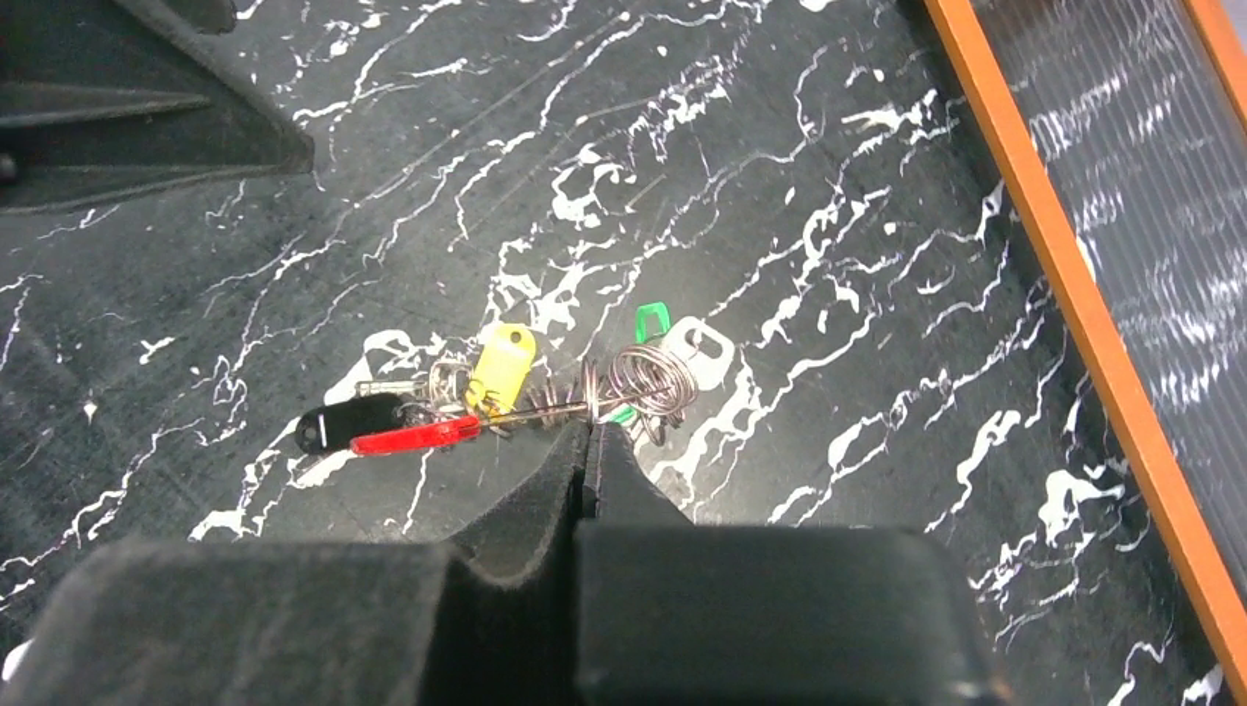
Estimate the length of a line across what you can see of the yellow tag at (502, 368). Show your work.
Physical size ≈ 2.1 cm
Edge pixels: (480, 360), (524, 377)
Apparent size = √((524 - 480)² + (377 - 360)²) = 47 px
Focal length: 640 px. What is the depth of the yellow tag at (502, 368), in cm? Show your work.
Distance = focal length × physical size / apparent size = 640 × 2.1 / 47 = 28.6 cm
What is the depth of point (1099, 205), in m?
0.365
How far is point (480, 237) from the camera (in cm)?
30.6
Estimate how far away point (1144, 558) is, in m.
0.343
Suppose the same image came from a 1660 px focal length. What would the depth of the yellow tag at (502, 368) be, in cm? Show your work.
Distance = focal length × physical size / apparent size = 1660 × 2.1 / 47 = 74.2 cm
